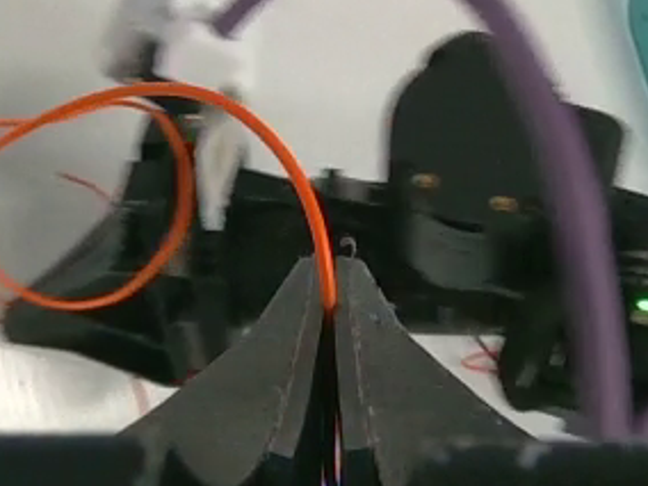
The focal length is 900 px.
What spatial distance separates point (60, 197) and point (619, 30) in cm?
44.9

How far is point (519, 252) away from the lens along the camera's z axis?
9.55 inches

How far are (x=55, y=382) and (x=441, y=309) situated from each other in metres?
0.197

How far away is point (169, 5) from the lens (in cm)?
26.4

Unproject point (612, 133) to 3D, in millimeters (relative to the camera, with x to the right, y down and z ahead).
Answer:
(78, -30, 243)

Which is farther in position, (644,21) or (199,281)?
(644,21)

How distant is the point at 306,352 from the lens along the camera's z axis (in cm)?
10.0

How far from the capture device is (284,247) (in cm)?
30.8

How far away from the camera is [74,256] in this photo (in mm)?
364

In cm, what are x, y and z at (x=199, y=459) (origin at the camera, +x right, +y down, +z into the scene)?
(-1.0, 1.7, 7.0)

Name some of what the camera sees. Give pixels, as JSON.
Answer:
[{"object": "red-orange wire", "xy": [156, 87]}]

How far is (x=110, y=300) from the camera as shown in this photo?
0.333 metres

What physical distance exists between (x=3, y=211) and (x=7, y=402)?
84 mm

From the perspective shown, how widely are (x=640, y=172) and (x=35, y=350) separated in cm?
44.4

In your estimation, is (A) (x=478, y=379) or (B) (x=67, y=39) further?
(A) (x=478, y=379)

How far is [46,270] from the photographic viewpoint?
1.316 ft

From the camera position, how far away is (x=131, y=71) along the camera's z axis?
27.1cm

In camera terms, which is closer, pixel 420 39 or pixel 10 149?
pixel 10 149
